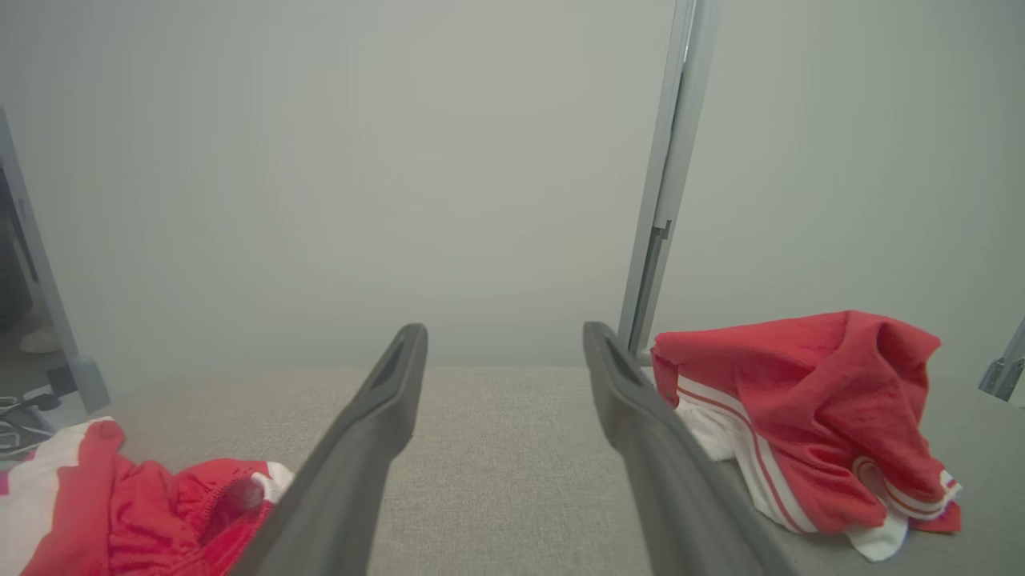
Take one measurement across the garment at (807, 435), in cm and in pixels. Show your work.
Physical span ≈ 14.1 cm
Edge pixels: (793, 318), (819, 531)
Span in pixels = sqrt((819 - 793)^2 + (531 - 318)^2) = 215 px
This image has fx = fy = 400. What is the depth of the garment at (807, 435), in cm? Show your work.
Depth = focal length * physical span / span in pixels = 400 * 14.1 / 215 = 26.2 cm
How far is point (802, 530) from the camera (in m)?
0.244
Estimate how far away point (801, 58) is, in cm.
60.7
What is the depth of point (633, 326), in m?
0.776
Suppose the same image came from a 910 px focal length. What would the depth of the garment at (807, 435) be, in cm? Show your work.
Depth = focal length * physical span / span in pixels = 910 * 14.1 / 215 = 59.7 cm
